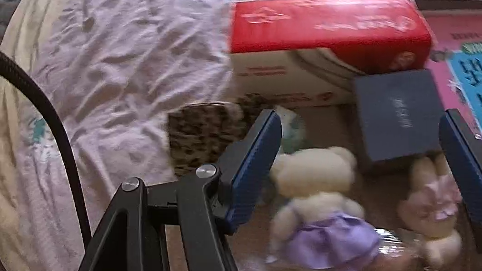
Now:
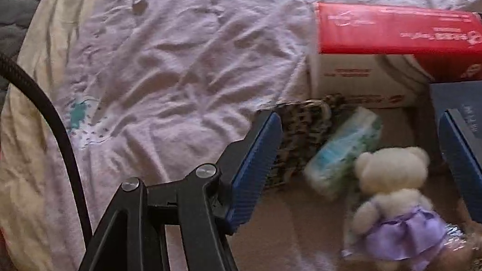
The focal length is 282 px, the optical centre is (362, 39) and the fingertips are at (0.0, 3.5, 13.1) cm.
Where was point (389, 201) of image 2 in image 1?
[307, 205]
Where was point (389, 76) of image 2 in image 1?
[308, 72]
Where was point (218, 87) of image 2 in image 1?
[155, 95]
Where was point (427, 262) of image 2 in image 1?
out of view
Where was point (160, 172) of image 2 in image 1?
[105, 179]
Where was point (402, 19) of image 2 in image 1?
[319, 11]
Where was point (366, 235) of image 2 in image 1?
[287, 242]
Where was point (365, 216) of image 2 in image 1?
[284, 221]
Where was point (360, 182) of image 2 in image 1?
[277, 185]
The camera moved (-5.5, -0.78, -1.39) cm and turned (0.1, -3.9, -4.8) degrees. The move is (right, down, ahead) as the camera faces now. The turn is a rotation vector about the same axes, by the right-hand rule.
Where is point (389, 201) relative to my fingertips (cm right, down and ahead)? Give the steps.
Match in image 1: (307, 205)
Lens distortion: too large to triangulate
Depth by eye ≈ 18.0 cm
Right of the camera ≈ 2.0 cm
Down from the camera ≈ 11.7 cm
From the fingertips = (right, down, depth) − fingertips = (2.0, 11.7, 18.0) − (0.0, 3.5, 13.1) = (2.0, 8.2, 4.9) cm
Between the fingers? no
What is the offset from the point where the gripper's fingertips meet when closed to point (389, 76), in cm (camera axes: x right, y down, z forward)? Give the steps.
Match in image 1: (308, 72)
Lens distortion: small
With the camera's turn undone = (308, 72) rotated by (-0.1, 3.9, 4.8) degrees = (325, 68)
Parallax in x = 325 − 389 = -64 px
Pixels from centre = 325 − 362 = -37 px
Depth = (focal length × move right − pixels from centre × move ahead) / parallax = (282 × (-5.5) − (-37) × (-1.39)) / (-64) = (-1551 − 51.43) / (-64) = -1602.43 / (-64) = 25.0 cm
Right of the camera = (x − centre x) × depth / focal length = (389 − 362) × 25.0 / 282 = 2.4 cm
Down from the camera = (y − centre y) × depth / focal length = (76 − 39) × 25.0 / 282 = 3.3 cm
From the fingertips = (right, down, depth) − fingertips = (2.4, 3.3, 25.0) − (0.0, 3.5, 13.1) = (2.4, -0.2, 11.9) cm
Between the fingers? no
